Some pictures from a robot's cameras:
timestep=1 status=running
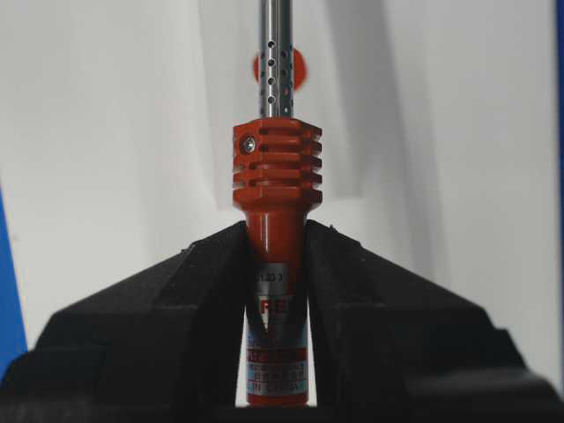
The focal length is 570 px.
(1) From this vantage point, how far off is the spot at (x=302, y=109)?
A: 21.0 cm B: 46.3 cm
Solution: A
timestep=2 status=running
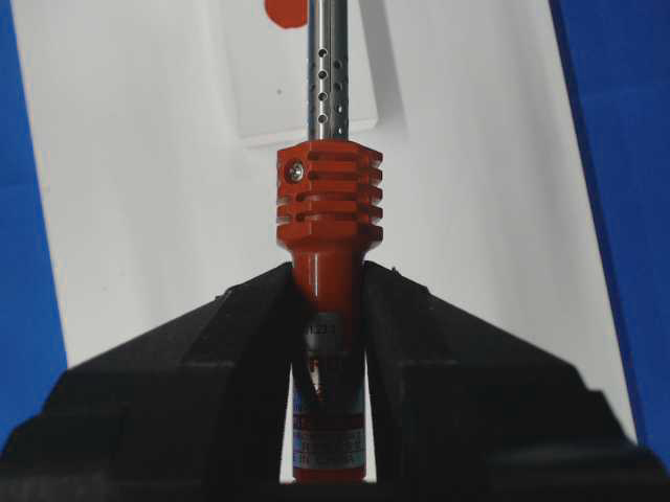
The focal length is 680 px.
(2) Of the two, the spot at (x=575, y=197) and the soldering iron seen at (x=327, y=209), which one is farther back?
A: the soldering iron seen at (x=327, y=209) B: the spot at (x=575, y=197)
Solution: B
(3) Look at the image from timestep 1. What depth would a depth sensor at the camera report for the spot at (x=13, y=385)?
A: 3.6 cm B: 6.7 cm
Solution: B
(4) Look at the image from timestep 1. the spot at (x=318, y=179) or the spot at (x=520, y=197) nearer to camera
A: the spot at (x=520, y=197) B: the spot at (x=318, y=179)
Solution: B
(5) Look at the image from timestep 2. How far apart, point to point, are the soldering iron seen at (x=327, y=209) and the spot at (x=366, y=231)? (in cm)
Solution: 1.0 cm
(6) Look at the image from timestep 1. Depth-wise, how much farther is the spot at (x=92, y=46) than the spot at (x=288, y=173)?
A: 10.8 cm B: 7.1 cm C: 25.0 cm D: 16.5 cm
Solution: B
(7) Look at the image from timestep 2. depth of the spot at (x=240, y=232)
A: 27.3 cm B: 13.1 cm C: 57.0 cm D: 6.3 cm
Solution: A
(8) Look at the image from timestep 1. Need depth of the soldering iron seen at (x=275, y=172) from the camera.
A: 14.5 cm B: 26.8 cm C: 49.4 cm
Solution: A
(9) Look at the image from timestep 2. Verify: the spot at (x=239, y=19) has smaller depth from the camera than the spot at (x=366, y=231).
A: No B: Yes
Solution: A
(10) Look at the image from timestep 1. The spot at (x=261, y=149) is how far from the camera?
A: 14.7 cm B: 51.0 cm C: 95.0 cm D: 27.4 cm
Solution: A
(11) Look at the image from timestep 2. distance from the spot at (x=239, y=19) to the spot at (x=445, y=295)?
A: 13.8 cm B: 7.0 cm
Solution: A
